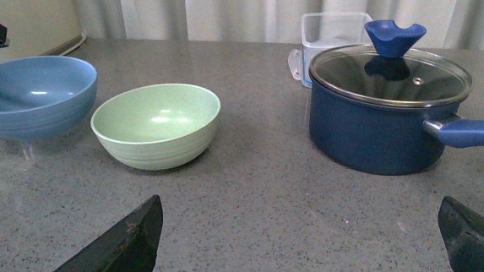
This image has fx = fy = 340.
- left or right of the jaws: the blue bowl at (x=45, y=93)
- Left.
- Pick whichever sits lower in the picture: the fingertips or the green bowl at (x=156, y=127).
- The fingertips.
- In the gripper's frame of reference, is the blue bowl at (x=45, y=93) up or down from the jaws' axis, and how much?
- Down: 10.5cm.
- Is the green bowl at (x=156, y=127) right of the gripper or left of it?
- Left.
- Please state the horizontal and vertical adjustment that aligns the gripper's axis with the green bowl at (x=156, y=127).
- Left: 14.6cm and down: 13.8cm.
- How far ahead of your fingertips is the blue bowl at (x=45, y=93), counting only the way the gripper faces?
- ~31.8cm.
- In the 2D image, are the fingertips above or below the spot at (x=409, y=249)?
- Above.
